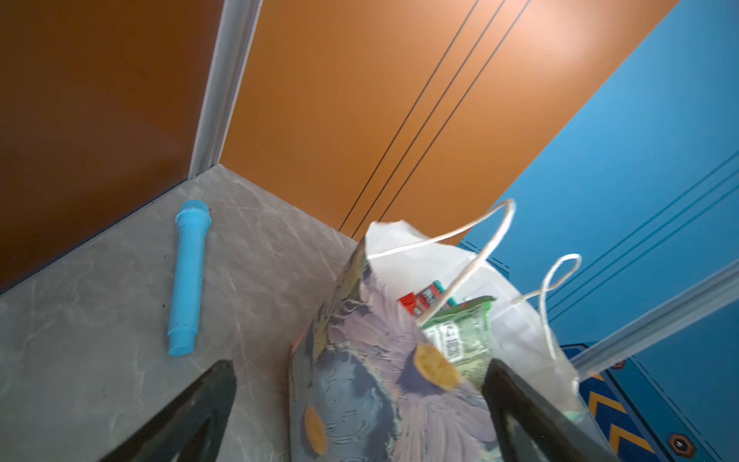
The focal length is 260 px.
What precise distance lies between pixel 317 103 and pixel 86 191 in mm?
382

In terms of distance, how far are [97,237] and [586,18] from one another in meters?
0.81

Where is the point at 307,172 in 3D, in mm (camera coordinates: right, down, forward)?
(-126, -118, 598)

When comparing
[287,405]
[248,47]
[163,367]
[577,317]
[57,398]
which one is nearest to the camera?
[57,398]

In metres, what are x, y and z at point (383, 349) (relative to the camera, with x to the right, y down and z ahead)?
(0.014, 0.077, 0.175)

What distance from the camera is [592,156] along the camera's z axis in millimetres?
550

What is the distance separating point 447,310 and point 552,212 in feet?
1.86

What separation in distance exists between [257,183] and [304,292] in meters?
0.30

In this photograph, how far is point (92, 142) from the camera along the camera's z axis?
0.32m

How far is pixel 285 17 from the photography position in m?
0.46

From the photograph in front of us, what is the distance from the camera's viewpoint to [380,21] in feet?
1.48

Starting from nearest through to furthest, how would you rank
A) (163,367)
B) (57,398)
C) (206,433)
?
(206,433)
(57,398)
(163,367)

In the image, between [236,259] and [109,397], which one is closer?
[109,397]

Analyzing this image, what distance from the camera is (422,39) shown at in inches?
18.09

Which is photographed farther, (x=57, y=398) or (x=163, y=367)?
(x=163, y=367)

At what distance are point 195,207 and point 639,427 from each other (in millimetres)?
1156

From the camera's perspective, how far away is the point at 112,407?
24.9 centimetres

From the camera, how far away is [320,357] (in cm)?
21.7

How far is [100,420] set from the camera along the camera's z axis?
0.24 m

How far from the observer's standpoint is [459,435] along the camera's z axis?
14.9cm

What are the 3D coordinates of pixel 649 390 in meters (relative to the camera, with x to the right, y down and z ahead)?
(0.772, 0.412, 0.695)

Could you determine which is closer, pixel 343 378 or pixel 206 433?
pixel 206 433

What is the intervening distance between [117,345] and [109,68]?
292mm
